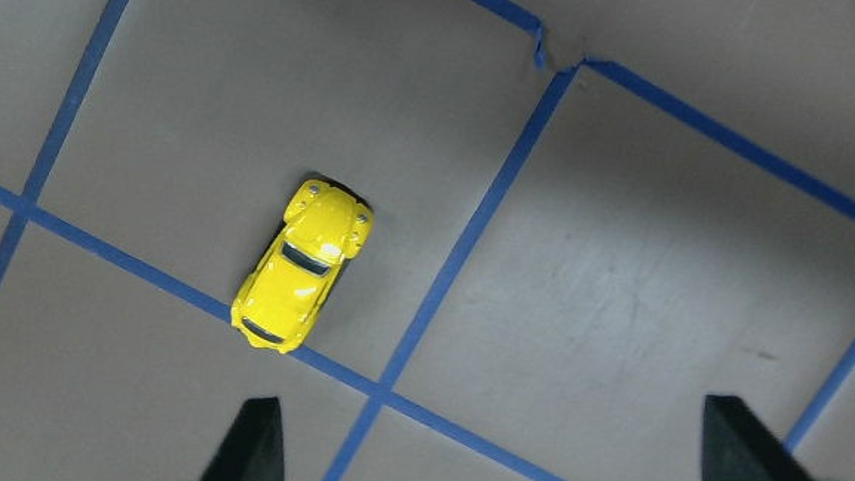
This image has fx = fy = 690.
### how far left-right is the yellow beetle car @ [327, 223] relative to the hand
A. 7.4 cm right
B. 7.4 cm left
B.

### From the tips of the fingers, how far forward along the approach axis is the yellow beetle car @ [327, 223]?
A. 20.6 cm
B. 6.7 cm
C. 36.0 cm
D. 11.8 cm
A.

